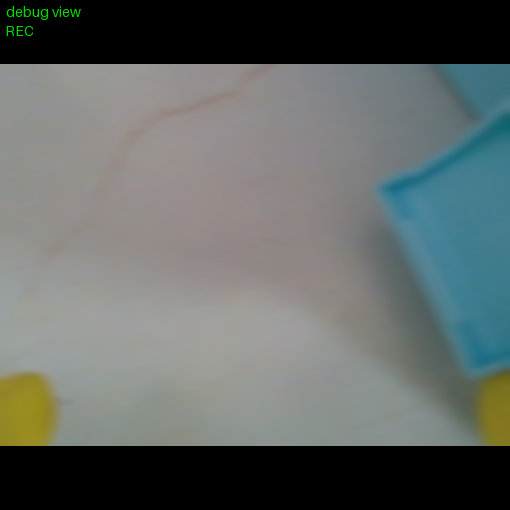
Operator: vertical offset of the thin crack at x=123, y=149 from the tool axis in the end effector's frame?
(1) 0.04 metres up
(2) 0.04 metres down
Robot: 1
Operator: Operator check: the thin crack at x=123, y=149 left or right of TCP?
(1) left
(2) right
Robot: 1
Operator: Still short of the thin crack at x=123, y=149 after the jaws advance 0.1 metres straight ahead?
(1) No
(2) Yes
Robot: 1
